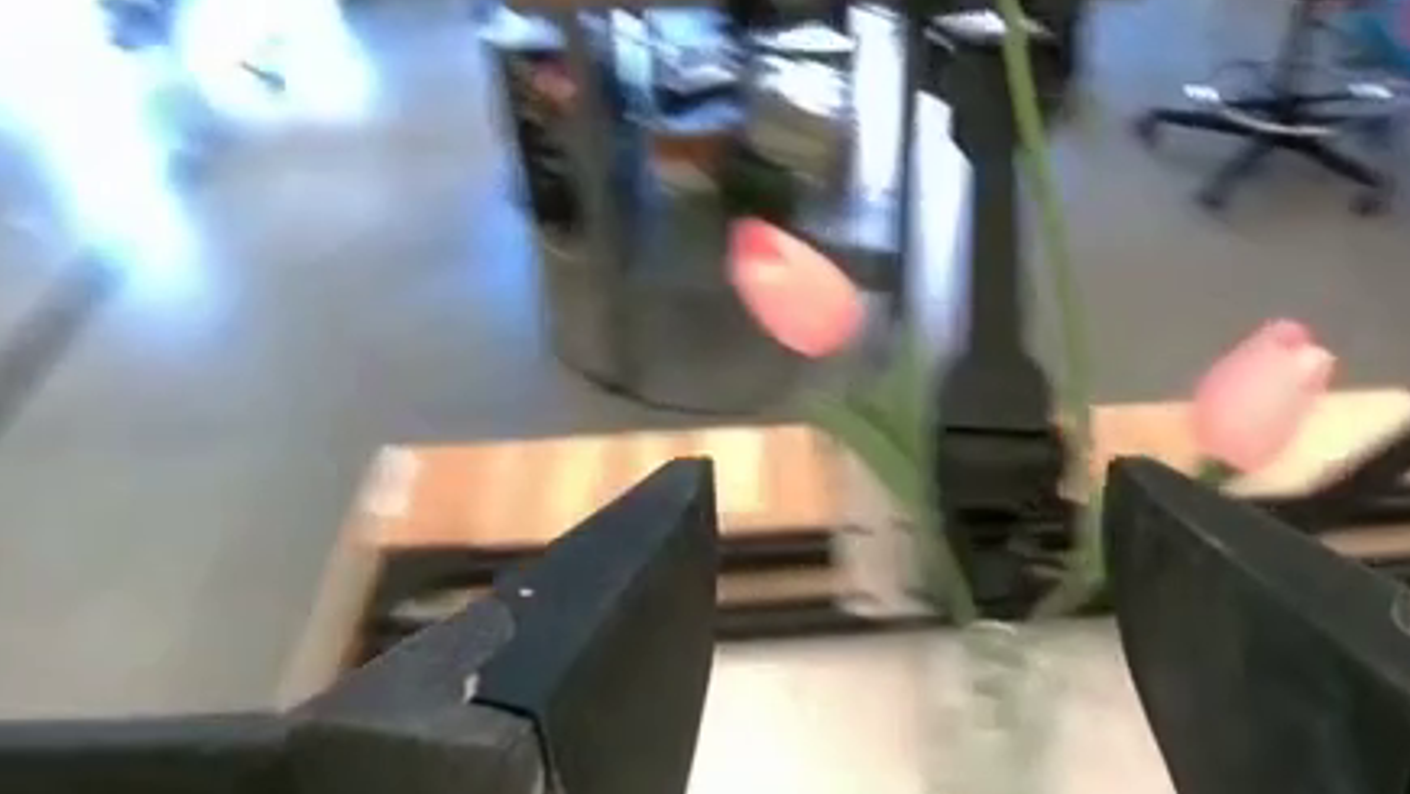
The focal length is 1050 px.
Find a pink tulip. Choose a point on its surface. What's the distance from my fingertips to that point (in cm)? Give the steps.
Where the fingertips would meet: at (912, 511), depth ≈ 11.0 cm
Pink tulip: at (799, 296), depth ≈ 35.3 cm
Forward = object depth - fingertip depth = 35.3 - 11.0 = 24.3 cm
Right of the fingertips ≈ -1.5 cm
Down from the fingertips ≈ -2.9 cm
Total distance = √(forward² + right² + down²) = √(24.3² + (-1.5)² + (-2.9)²) = 24.5 cm
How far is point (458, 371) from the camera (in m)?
2.187
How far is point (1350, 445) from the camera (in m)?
0.734
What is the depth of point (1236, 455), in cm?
32.5
